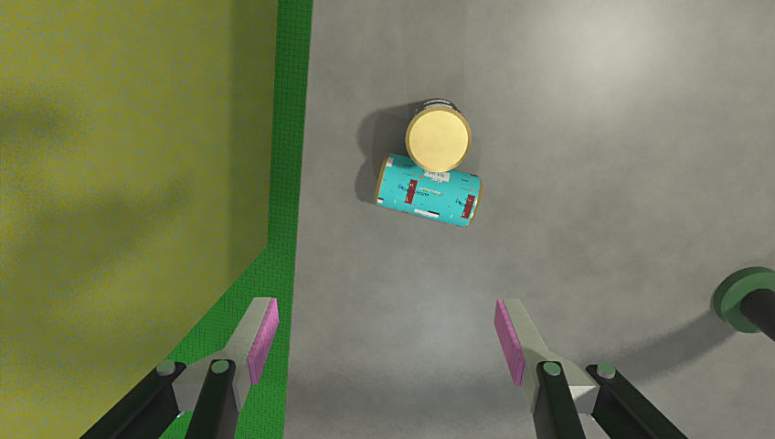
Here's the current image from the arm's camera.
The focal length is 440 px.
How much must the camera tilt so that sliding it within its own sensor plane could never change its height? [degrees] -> 20
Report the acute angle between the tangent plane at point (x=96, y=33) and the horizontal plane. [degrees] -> 90
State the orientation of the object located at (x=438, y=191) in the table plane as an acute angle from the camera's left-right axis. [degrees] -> 14
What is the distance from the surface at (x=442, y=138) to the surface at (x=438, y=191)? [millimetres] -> 91
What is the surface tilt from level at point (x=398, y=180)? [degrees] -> 19
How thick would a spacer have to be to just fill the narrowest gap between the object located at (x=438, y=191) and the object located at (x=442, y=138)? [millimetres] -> 9
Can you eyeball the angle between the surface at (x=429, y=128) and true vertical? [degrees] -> 90
